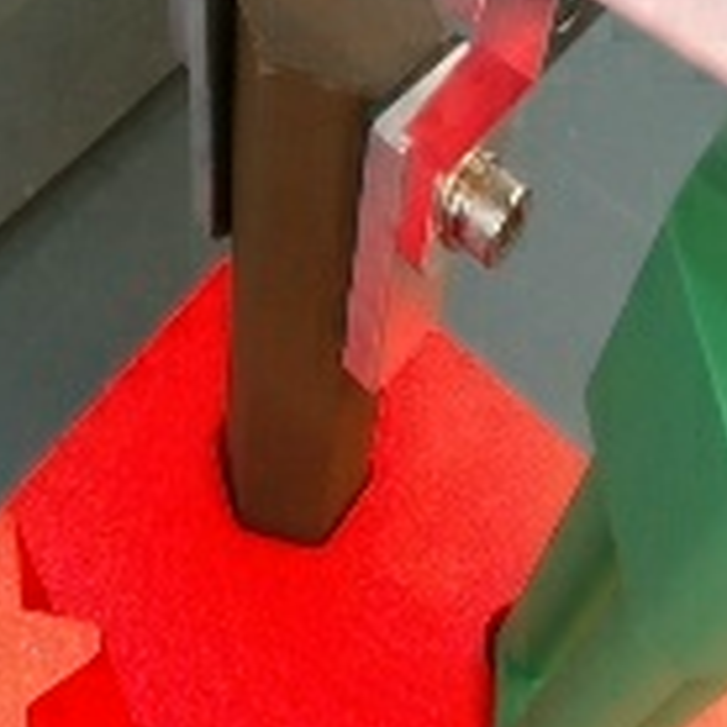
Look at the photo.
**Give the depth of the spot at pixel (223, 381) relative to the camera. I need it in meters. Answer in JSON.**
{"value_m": 0.192}

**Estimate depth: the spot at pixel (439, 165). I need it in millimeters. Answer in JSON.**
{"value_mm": 115}

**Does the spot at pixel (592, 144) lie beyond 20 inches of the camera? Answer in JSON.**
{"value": false}

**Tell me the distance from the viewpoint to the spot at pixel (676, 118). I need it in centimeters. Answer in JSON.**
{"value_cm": 31.9}

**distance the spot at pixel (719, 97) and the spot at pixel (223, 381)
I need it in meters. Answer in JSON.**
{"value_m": 0.223}

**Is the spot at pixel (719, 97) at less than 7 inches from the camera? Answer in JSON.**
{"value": false}

